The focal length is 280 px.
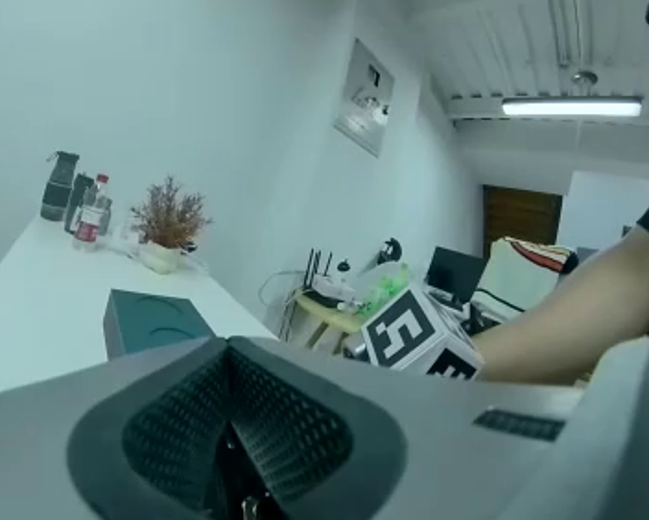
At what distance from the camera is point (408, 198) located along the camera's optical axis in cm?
326.0

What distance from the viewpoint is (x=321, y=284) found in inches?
61.97

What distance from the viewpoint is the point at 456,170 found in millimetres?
4405

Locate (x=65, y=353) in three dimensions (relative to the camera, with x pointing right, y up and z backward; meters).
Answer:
(-0.353, -0.159, -0.288)

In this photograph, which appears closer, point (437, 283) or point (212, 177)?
point (212, 177)

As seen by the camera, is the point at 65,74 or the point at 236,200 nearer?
the point at 65,74

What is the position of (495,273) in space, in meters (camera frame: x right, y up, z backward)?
(0.844, -0.093, -1.374)

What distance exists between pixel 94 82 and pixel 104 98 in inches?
3.69

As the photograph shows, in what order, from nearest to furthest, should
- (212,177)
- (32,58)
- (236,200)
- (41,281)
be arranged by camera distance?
(41,281) → (32,58) → (212,177) → (236,200)

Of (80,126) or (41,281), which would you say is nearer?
(41,281)

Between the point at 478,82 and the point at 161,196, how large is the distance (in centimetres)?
405.4

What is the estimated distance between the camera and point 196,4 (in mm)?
978

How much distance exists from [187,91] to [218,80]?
0.688 ft

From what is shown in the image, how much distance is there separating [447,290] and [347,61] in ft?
8.402

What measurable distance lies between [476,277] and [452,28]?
2.594 meters

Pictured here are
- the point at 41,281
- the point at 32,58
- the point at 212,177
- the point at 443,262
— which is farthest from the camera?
the point at 443,262

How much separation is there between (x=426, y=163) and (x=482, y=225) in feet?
13.101

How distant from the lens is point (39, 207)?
2.578 ft

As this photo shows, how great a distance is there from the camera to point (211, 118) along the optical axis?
128.3 cm

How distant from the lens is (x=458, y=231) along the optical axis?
509.3 cm

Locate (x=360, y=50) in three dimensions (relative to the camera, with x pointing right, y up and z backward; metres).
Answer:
(0.339, 1.434, -1.648)

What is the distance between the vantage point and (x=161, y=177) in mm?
1189

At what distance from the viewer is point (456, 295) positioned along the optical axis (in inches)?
122.96
